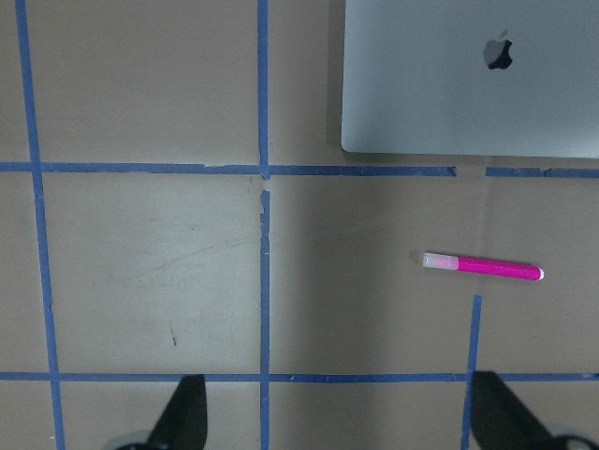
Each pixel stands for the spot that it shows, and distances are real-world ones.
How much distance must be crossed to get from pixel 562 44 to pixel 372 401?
436 mm

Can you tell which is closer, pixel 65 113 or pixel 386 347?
pixel 65 113

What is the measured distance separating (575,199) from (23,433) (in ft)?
2.253

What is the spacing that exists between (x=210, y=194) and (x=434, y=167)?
242mm

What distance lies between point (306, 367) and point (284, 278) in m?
0.109

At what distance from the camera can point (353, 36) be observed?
430mm

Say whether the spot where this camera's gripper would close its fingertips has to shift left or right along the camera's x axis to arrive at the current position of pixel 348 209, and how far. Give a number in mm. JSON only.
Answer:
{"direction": "right", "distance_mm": 37}

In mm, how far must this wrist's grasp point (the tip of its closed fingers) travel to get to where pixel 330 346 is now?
347

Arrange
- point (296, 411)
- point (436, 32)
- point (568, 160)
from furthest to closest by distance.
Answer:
1. point (296, 411)
2. point (568, 160)
3. point (436, 32)

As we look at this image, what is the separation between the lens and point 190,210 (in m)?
0.466

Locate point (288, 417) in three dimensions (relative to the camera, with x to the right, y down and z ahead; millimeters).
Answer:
(-18, 228, 512)

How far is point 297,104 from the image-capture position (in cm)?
44.8

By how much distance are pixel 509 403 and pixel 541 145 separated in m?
0.404

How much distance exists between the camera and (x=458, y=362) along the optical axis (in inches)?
19.83

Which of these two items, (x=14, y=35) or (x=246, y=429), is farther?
(x=246, y=429)

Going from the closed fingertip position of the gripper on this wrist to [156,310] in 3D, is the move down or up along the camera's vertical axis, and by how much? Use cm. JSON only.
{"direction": "down", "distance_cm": 3.8}

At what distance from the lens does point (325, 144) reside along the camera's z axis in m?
0.456

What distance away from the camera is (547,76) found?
1.442 ft

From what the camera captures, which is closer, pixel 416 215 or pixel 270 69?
pixel 270 69

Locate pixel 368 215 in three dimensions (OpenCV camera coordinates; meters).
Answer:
(0.070, -0.010, 0.471)

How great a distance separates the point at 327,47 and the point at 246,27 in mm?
83

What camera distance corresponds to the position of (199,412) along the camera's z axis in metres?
0.137

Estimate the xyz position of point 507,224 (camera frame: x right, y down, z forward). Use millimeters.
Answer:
(224, 0, 475)

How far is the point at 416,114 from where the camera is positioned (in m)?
0.445

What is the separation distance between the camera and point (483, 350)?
0.502 m

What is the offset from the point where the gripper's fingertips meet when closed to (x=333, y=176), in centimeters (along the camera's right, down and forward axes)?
(2.0, -10.9, 30.2)

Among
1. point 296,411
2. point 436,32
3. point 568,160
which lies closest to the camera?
point 436,32
